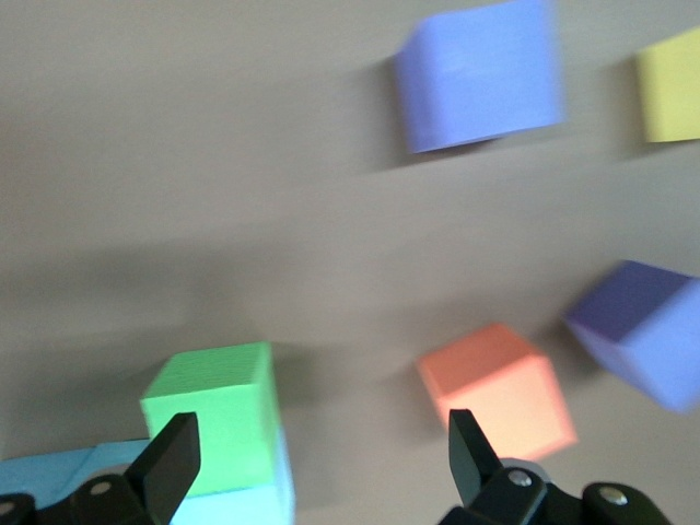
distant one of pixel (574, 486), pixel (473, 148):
pixel (574, 486)
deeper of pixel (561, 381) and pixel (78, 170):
pixel (561, 381)
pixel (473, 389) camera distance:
24.1 centimeters
